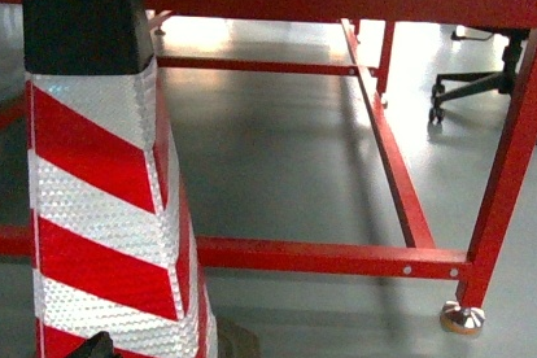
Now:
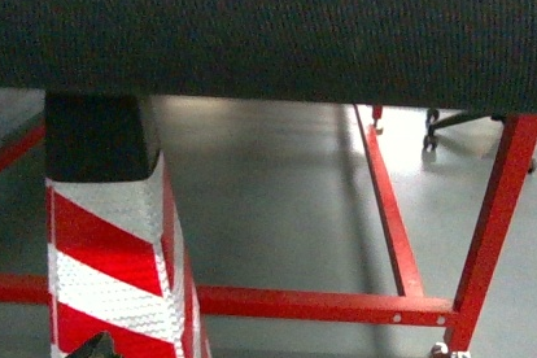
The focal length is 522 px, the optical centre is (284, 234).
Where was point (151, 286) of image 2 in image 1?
[142, 200]
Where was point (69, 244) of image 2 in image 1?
[51, 149]
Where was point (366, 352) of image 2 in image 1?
[374, 310]
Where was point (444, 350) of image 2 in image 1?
[456, 308]
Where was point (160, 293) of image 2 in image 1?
[152, 210]
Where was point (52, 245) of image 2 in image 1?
[32, 152]
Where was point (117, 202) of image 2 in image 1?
[104, 99]
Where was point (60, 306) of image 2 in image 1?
[41, 223]
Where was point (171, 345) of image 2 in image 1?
[165, 271]
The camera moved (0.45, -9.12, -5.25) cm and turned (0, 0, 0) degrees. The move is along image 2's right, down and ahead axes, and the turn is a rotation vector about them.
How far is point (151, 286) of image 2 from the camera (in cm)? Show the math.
In image 1: (142, 200)
Lens distortion: small
With the camera's turn undone = (142, 200) rotated by (0, 0, 0) degrees = (142, 200)
Shift in y = 200 - 286 = -86 px
Pixels from centre = 200 - 234 = -34 px
Depth = (focal length · move down - pixels from centre · move ahead) / shift = (522 · (-9.12) - (-34) · (-5.25)) / (-86) = (-4760.64 - 178.5) / (-86) = -4939.14 / (-86) = 57.4 cm
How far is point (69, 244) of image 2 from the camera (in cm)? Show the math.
In image 1: (51, 149)
Lens distortion: small
With the camera's turn undone = (51, 149) rotated by (0, 0, 0) degrees = (51, 149)
Shift in y = 149 - 244 = -95 px
Pixels from centre = 149 - 234 = -85 px
Depth = (focal length · move down - pixels from centre · move ahead) / shift = (522 · (-9.12) - (-85) · (-5.25)) / (-95) = (-4760.64 - 446.25) / (-95) = -5206.89 / (-95) = 54.8 cm
